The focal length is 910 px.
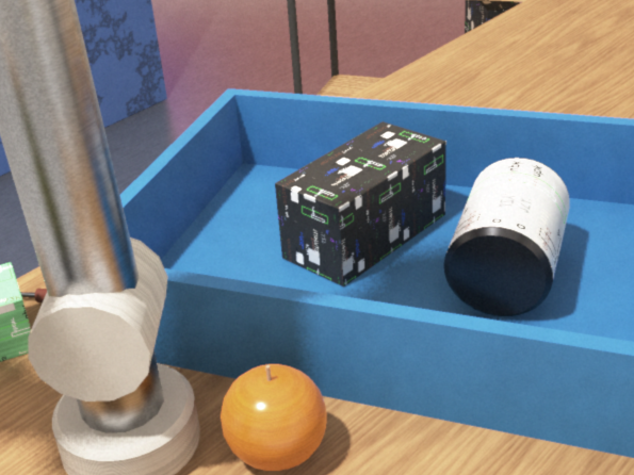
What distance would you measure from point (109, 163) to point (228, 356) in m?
0.19

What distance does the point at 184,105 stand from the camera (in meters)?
2.61

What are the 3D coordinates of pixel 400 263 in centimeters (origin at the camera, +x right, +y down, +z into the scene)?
(6.5, 2.0, 71.7)

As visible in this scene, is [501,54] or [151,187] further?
[501,54]

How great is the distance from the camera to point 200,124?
79.0cm

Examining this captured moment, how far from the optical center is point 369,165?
2.322 feet

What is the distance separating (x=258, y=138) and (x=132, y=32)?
175.2 cm

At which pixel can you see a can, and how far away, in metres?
(508, 238), 0.612 metres

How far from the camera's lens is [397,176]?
700mm

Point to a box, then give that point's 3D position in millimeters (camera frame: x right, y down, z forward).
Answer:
(361, 201), at (33, -26, 675)

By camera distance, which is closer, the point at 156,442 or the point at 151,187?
the point at 156,442

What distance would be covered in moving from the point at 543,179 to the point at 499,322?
0.18 metres

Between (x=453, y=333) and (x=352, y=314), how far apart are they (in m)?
0.06

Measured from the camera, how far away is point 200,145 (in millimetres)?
786

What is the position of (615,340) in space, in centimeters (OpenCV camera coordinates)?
(16.5, 5.7, 51.4)

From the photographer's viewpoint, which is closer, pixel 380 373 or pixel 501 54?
pixel 380 373

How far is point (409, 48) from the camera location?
9.403 feet

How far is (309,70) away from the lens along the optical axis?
276.8cm

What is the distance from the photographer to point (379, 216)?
2.294 ft
